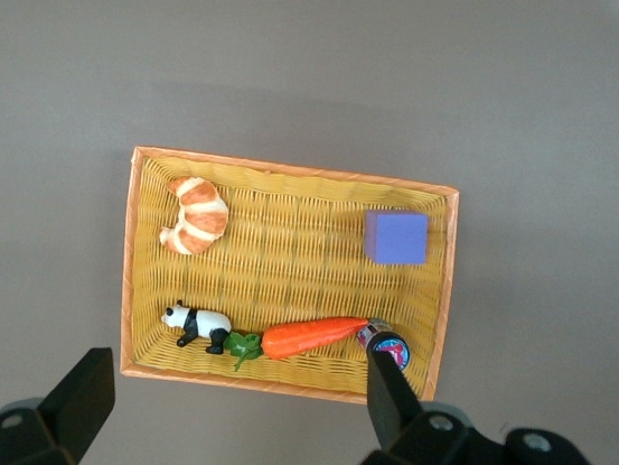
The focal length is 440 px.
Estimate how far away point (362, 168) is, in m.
0.581
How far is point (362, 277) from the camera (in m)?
0.585
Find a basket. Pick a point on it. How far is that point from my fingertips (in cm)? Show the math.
Where the fingertips would meet: pixel (240, 376), depth: about 16.4 cm
Basket: pixel (290, 262), depth: about 58.5 cm
Forward = object depth - fingertip depth = 58.5 - 16.4 = 42.1 cm
Right of the fingertips: about 4.1 cm
Down from the fingertips: about 0.6 cm
Total distance = sqrt(forward^2 + right^2 + down^2) = sqrt(42.1^2 + 4.1^2 + 0.6^2) = 42.3 cm
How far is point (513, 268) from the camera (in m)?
0.594
